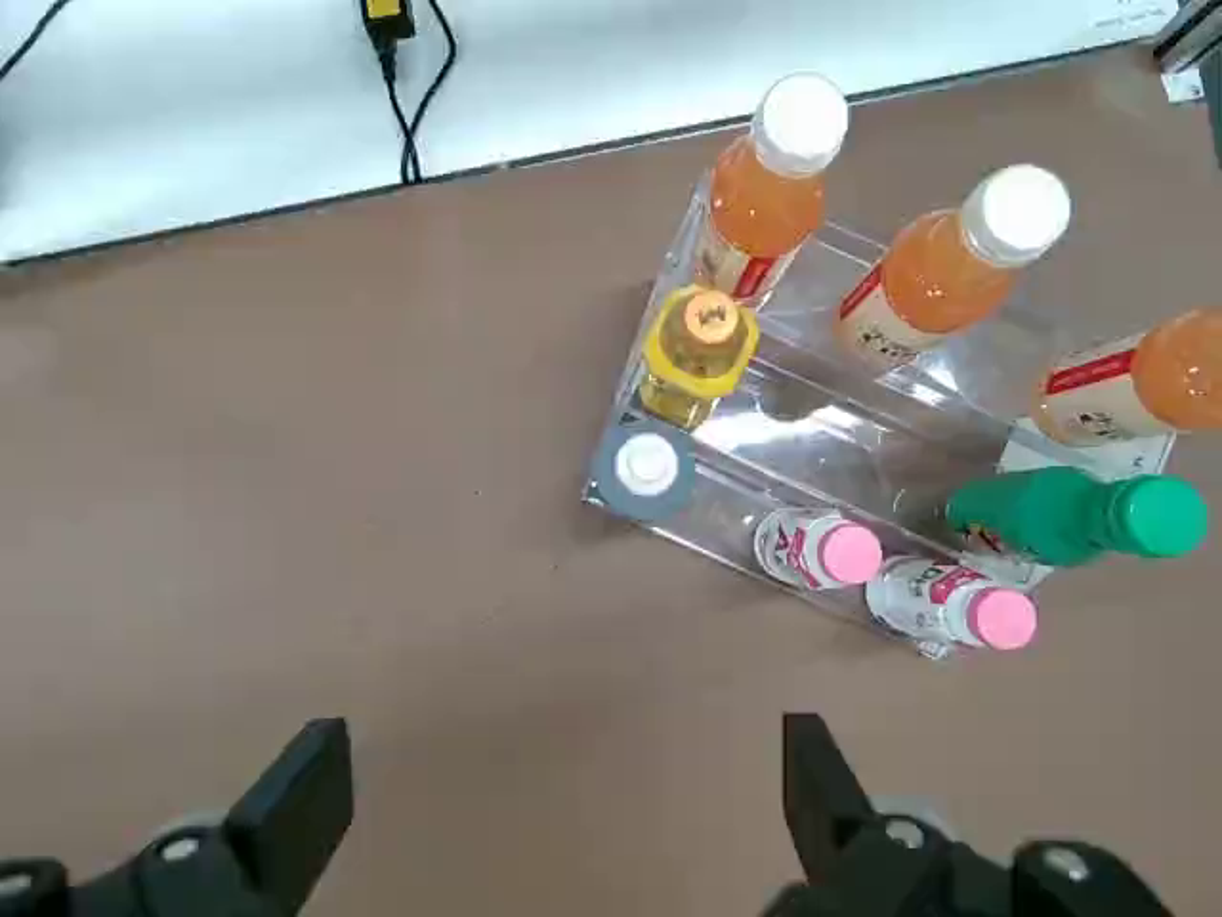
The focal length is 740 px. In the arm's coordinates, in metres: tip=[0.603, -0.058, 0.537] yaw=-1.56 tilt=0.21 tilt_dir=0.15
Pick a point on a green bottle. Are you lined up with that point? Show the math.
Green bottle: pixel (1058, 516)
Going straight down, the gripper lands at: (624, 573)
Error right in the picture ≈ 0.273 m
Error up in the picture ≈ 0.046 m
Picture right, in the arm's axes = (cos(yaw), sin(yaw)) = (cos(-1.56), sin(-1.56)) = (0.011, -1.000)
Picture up, in the arm's axes = (-sin(yaw), cos(yaw)) = (1.000, 0.011)
Move = error right × picture right + error up × picture up = 0.273 × (0.011, -1.000) + 0.046 × (1.000, 0.011) = (0.049, -0.272) m
New position = tip + move = (0.603, -0.058) + (0.049, -0.272) = (0.652, -0.330) m
Length of the move = √(0.049² + (-0.272)²) = 0.276 m
Lined up (within 0.02 m)? 0.276 ≥ 0.02, so no
